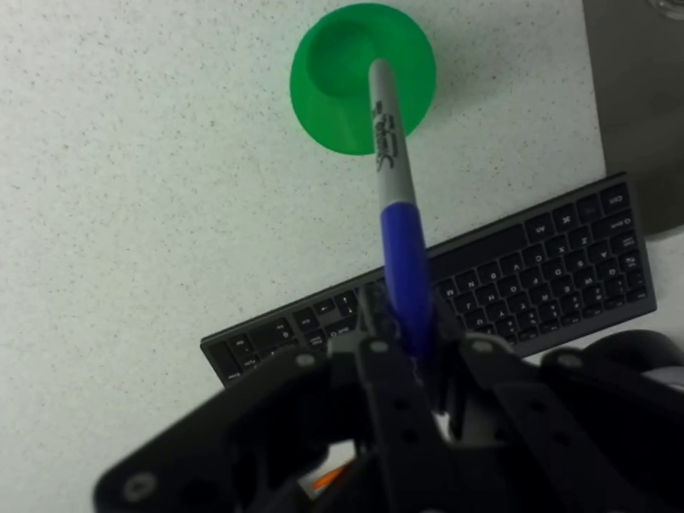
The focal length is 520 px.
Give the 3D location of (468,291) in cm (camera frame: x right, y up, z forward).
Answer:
(10.3, -2.9, 44.0)

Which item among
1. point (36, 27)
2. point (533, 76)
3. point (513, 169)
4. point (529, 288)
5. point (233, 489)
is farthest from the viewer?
point (529, 288)

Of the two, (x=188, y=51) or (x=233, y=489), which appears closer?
(x=233, y=489)

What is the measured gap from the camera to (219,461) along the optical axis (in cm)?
8.9

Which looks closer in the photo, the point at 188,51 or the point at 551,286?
the point at 188,51

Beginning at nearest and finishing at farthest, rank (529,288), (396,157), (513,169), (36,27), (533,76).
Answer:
(396,157), (36,27), (533,76), (513,169), (529,288)

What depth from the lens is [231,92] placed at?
34.4 cm

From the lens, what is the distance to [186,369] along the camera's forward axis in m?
0.455

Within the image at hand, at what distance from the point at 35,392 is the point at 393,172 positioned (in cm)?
41.8

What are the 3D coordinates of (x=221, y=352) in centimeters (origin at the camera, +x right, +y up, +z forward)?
(-10.3, -8.2, 43.8)

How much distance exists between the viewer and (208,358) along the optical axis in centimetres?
44.0

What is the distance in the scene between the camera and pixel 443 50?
1.158 feet

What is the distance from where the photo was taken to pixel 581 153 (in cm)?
40.7

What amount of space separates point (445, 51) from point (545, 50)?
0.225 ft

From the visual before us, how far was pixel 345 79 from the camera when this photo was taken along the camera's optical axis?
0.968 ft

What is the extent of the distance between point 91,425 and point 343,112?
0.378m

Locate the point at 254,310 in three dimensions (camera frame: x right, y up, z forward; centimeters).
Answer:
(-7.4, -4.5, 43.4)

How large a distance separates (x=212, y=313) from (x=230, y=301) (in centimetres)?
1.9

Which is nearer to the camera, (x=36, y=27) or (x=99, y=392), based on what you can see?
(x=36, y=27)

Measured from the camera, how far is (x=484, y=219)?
42.4 cm

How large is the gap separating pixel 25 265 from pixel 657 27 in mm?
479

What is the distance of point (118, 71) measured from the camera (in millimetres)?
327

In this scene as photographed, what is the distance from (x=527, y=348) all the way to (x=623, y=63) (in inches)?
9.43
